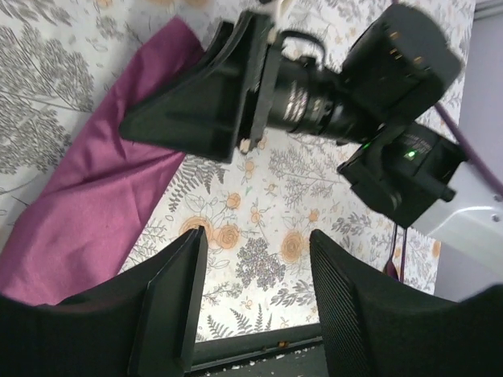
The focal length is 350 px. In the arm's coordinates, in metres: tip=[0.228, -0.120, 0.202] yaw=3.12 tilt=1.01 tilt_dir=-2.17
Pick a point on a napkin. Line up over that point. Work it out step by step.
Napkin: pixel (92, 185)
Where the gripper would land: (115, 197)
Offset right in the image ≈ -0.016 m
Offset up in the image ≈ 0.011 m
Image right, in the arm's axes = (cos(yaw), sin(yaw)) = (cos(3.12), sin(3.12)) = (-1.000, 0.022)
Image up, in the arm's axes = (-sin(yaw), cos(yaw)) = (-0.022, -1.000)
Move = offset right · image right + offset up · image up = -0.016 · (-1.000, 0.022) + 0.011 · (-0.022, -1.000) = (0.016, -0.011) m
Goal = tip + move = (0.228, -0.120) + (0.016, -0.011) = (0.244, -0.131) m
Length of the move = √(0.016² + (-0.011)²) = 0.019 m
Lined up already (within 0.02 m)? 0.019 < 0.02, so yes
